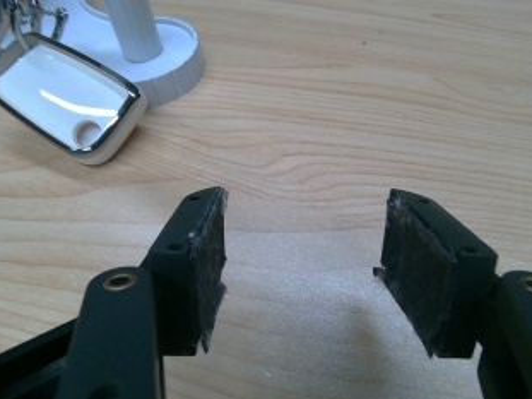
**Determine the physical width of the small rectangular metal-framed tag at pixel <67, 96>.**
3.8 cm

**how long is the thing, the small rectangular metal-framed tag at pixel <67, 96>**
6.8 cm

